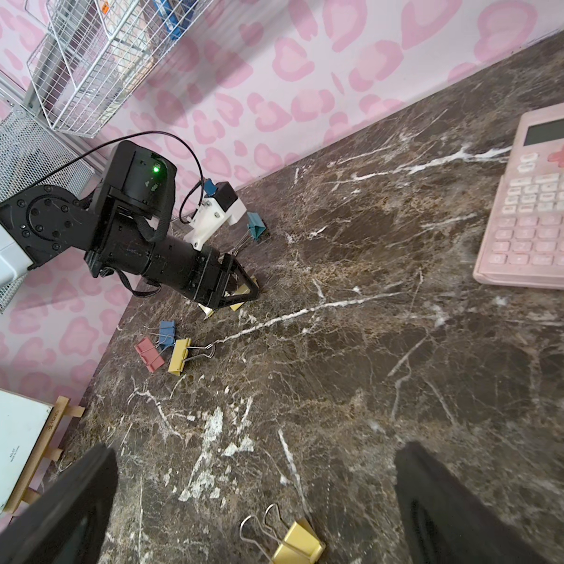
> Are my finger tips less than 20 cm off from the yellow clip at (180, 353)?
no
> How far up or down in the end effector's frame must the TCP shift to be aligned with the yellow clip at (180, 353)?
22.0 cm down
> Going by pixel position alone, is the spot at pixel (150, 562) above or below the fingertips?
below
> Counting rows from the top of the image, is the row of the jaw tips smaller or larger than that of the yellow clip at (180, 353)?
larger
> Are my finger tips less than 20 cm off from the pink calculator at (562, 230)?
no
